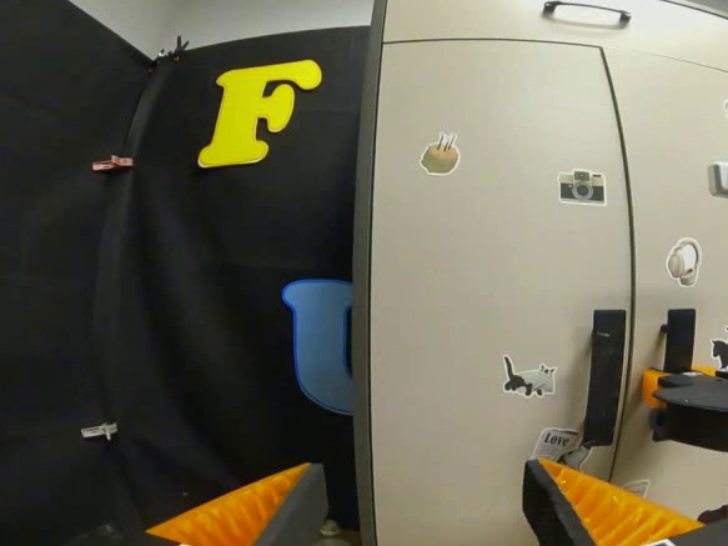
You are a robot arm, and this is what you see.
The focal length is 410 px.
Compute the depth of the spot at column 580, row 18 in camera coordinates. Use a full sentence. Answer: From the viewpoint of this photo, the spot at column 580, row 18 is 34.9 centimeters away.
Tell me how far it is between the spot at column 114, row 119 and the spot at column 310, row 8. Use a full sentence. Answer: The distance of the spot at column 114, row 119 from the spot at column 310, row 8 is about 64.9 centimeters.
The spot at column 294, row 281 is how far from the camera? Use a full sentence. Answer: The depth of the spot at column 294, row 281 is 80.9 centimeters.
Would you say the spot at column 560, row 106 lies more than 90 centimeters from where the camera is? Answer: No.
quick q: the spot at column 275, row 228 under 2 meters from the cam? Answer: Yes.
